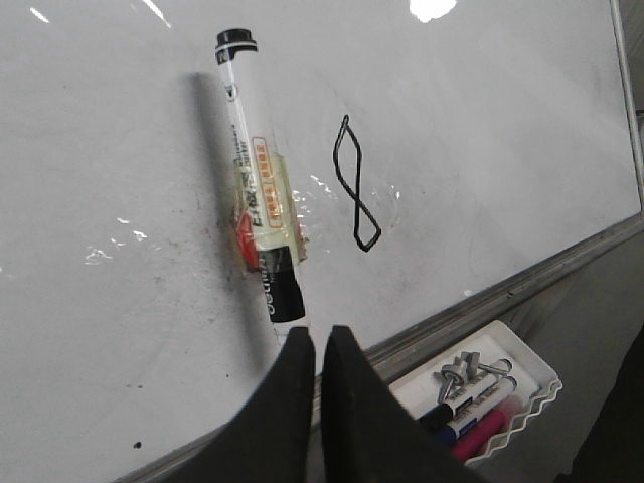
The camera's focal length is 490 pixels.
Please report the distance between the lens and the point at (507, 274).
34.2 centimetres
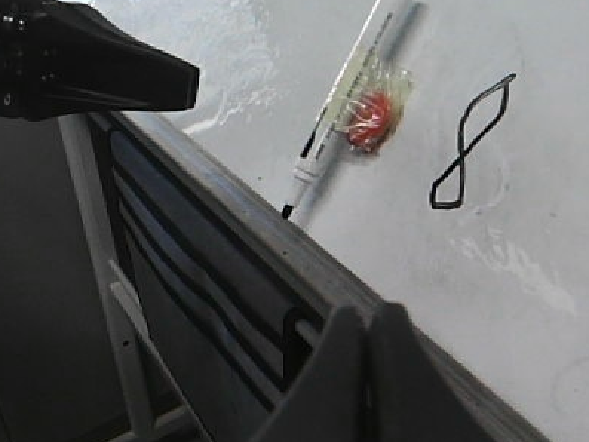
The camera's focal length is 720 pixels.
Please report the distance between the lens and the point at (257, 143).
44.0 centimetres
